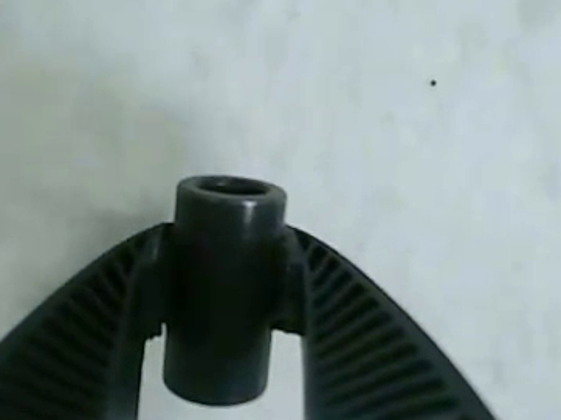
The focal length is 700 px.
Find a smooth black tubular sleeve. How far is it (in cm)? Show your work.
Position in the image: (225, 324)
Edge pixels: (217, 405), (231, 178)
Apparent size = √((231 − 217)² + (405 − 178)²) = 227 px
Actual size ≈ 4.0 cm
Distance = focal length × actual size ÷ apparent size = 700 × 4.0 ÷ 227 = 12.3 cm
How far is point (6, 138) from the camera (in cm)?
13.8
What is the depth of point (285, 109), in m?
0.145
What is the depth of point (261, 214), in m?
0.118
